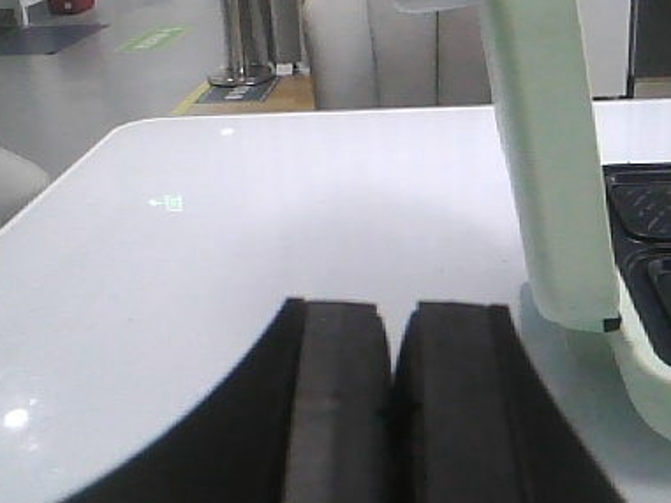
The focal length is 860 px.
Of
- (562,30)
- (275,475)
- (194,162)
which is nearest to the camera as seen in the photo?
(275,475)

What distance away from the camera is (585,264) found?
1.050 ft

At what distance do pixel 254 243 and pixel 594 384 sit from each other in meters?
0.284

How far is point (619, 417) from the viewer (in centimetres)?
41.8

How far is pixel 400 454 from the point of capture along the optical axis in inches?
3.45

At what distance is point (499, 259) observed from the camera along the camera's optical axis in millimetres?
584

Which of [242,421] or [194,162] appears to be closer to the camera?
[242,421]

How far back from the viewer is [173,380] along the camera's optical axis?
0.489 meters

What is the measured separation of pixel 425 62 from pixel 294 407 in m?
1.571

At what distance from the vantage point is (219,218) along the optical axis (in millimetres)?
686

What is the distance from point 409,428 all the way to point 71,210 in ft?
2.222

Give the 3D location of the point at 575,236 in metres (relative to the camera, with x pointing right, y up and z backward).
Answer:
(0.088, 0.005, -0.315)

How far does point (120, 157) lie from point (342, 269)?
0.342 metres

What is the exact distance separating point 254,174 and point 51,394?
0.326 meters

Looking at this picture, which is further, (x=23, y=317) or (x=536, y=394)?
(x=23, y=317)

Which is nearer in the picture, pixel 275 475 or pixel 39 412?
pixel 275 475

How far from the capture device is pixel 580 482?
0.080 metres

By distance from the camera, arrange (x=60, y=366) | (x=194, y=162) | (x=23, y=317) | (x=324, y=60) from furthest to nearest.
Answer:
1. (x=324, y=60)
2. (x=194, y=162)
3. (x=23, y=317)
4. (x=60, y=366)

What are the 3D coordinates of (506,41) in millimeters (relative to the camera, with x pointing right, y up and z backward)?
(59, 73, -293)

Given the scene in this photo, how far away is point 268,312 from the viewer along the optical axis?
0.548 m

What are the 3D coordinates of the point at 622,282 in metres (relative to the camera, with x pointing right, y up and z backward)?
(0.140, -0.015, -0.418)

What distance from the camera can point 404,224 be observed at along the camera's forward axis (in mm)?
652

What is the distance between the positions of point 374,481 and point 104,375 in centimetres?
43.8
